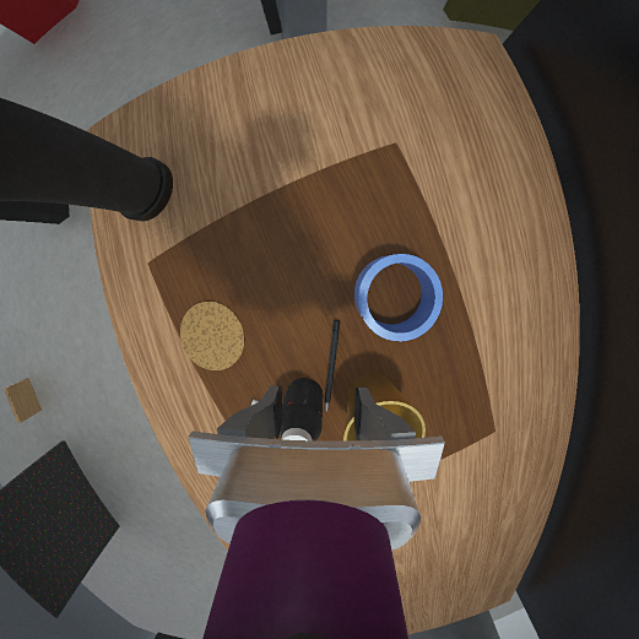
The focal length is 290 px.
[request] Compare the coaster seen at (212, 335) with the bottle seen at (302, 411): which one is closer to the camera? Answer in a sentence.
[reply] Of the coaster seen at (212, 335) and the bottle seen at (302, 411), the shallower in depth is the bottle.
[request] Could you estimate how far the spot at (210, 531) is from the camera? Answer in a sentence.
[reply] The spot at (210, 531) is at a depth of 52 inches.
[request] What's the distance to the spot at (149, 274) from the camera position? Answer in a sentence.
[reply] The picture puts the spot at (149, 274) at a depth of 14 inches.
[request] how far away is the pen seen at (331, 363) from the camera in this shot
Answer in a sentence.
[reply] Relative to the camera, the pen seen at (331, 363) sits at a depth of 14 inches.
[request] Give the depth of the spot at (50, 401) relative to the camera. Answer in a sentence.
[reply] The z-distance from the camera to the spot at (50, 401) is 48 inches.
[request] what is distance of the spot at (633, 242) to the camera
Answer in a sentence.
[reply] From the lens, the spot at (633, 242) is about 9 inches away.
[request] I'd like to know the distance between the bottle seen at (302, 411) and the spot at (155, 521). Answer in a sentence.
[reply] The distance from the bottle seen at (302, 411) to the spot at (155, 521) is 76 inches.
